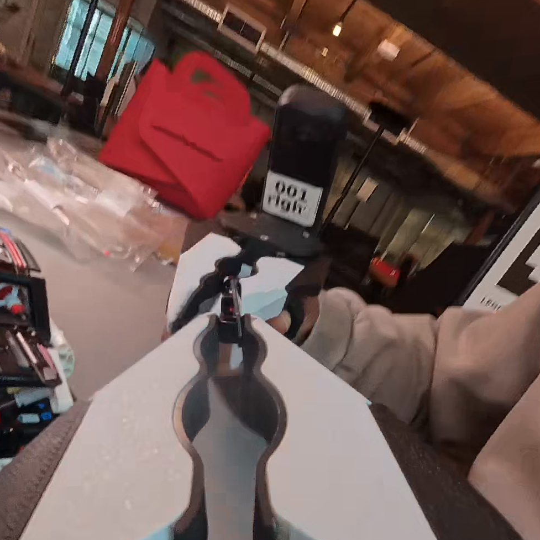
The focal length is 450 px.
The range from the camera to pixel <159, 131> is 1039 mm.
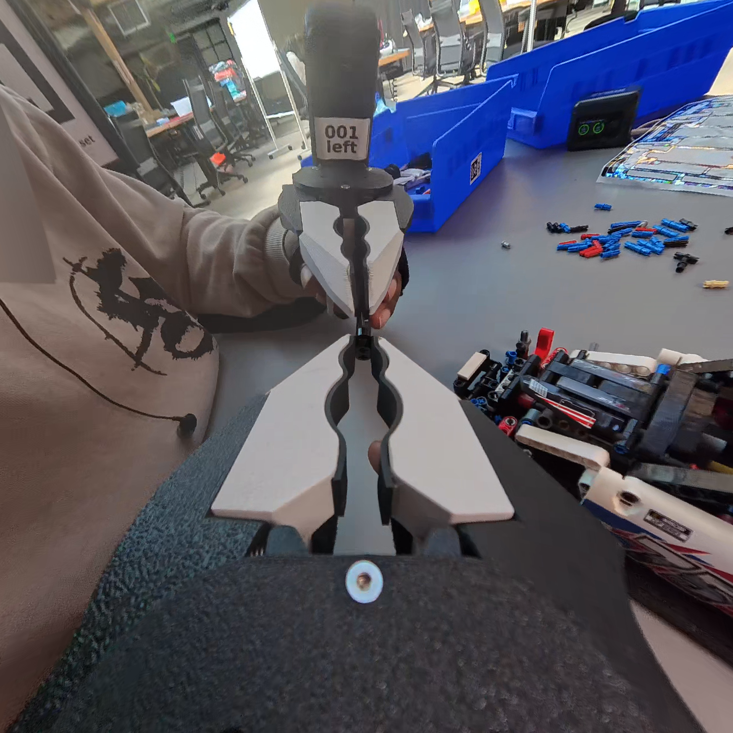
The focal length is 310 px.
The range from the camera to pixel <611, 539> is 134 mm.
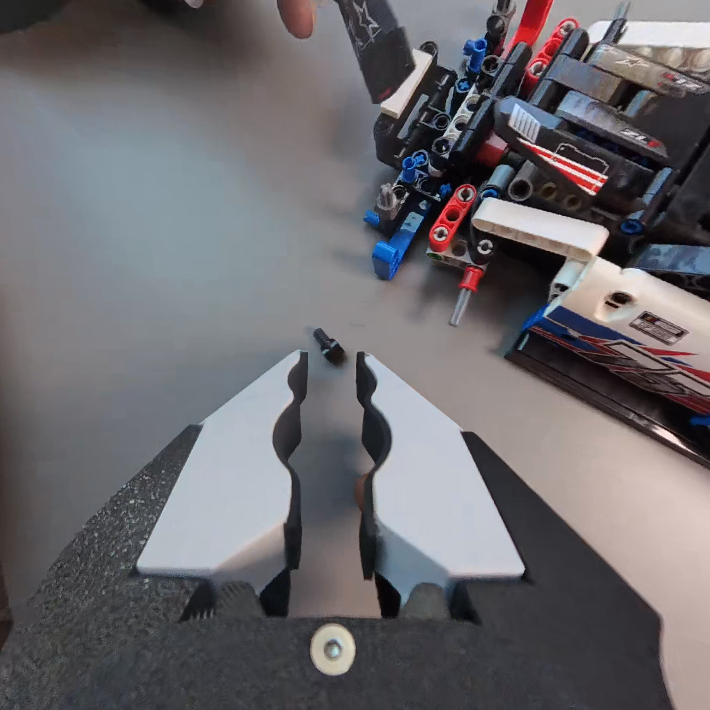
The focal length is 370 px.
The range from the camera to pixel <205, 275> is 178 mm.
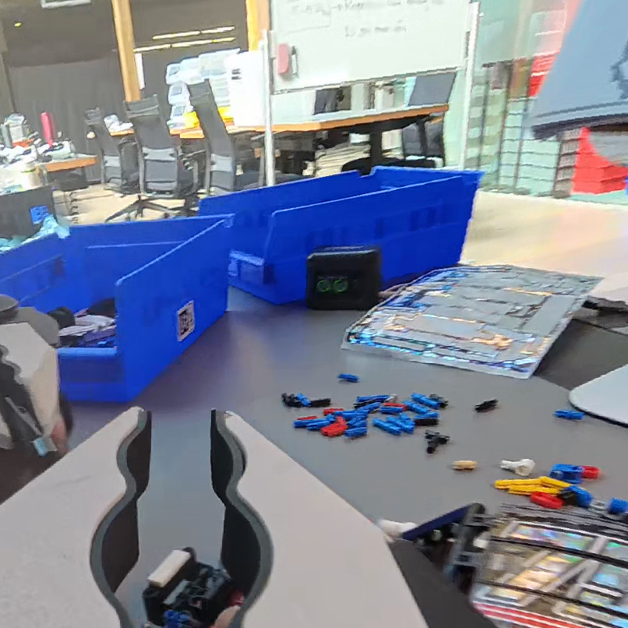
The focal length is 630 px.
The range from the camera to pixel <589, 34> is 523 mm.
